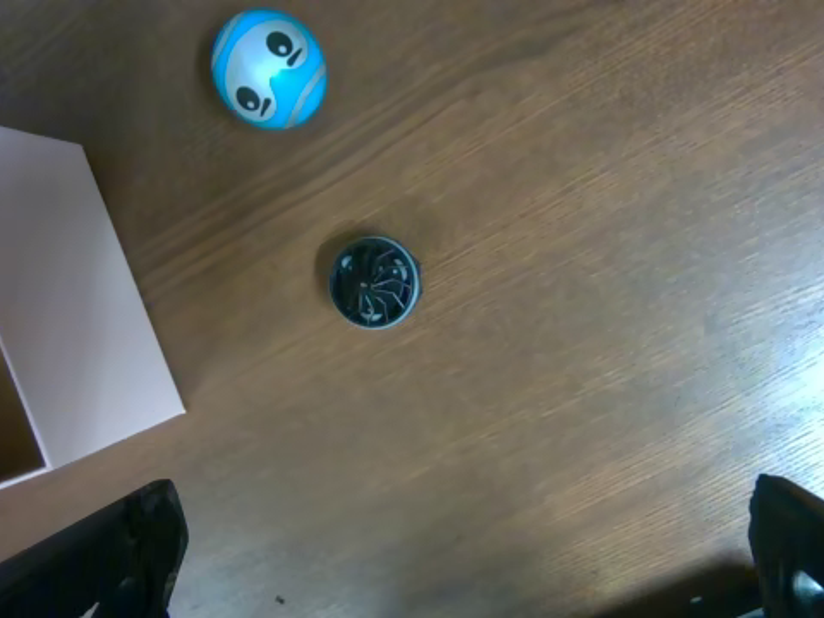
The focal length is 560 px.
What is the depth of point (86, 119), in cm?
36.1
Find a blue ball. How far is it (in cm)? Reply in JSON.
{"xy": [268, 57], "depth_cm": 27.7}
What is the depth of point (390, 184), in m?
0.331
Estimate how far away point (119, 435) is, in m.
0.311
